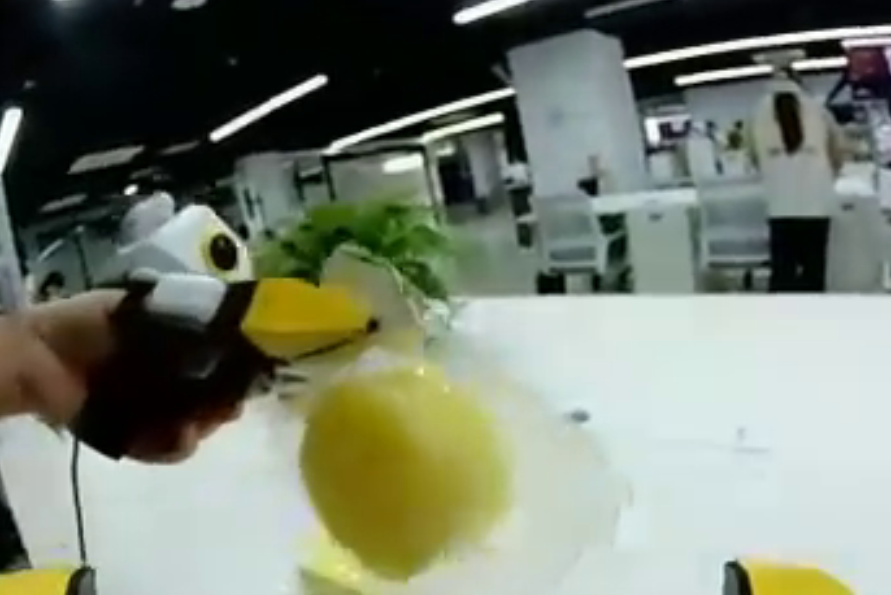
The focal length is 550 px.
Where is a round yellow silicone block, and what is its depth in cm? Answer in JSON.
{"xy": [406, 463], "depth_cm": 16.6}
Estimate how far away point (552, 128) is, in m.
5.413
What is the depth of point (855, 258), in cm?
216.2
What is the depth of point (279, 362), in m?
0.218
